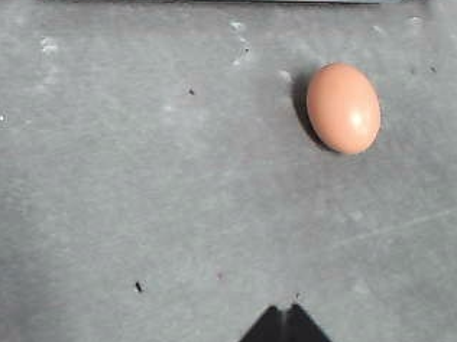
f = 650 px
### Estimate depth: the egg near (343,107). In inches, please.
15.5 in.

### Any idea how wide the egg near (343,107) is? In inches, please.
1.8 in.

